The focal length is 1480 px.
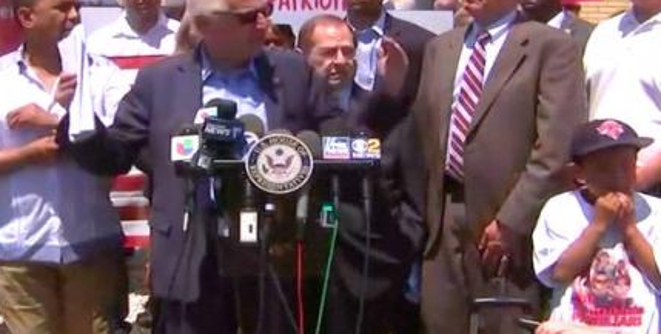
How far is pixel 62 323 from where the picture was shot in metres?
5.44

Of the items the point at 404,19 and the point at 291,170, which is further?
the point at 404,19

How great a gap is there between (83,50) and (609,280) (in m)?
1.92

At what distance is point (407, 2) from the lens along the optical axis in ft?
28.5

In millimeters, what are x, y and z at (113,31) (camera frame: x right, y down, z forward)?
(-1110, -692, 7496)

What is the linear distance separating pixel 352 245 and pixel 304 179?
0.82 meters

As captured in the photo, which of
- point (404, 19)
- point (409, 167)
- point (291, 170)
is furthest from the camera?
point (404, 19)

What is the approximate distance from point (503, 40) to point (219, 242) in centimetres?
127

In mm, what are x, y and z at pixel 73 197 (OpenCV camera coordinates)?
(-929, 112, 5310)

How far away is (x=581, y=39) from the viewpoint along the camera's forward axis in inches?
240

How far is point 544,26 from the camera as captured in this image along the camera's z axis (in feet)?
17.0

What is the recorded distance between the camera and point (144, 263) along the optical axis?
908 cm

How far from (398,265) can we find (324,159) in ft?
3.07

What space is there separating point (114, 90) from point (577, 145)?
195 cm

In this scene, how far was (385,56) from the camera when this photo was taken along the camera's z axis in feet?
16.6

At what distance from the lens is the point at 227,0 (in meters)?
4.79

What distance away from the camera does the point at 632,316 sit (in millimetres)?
4655

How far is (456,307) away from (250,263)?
38.0 inches

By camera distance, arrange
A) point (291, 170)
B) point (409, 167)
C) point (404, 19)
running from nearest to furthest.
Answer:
point (291, 170) < point (409, 167) < point (404, 19)

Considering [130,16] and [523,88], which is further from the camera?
[130,16]

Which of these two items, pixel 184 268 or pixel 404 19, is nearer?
pixel 184 268

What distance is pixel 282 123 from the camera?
4972 millimetres

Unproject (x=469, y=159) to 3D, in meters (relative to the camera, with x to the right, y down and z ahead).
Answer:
(0.48, -0.03, 5.12)
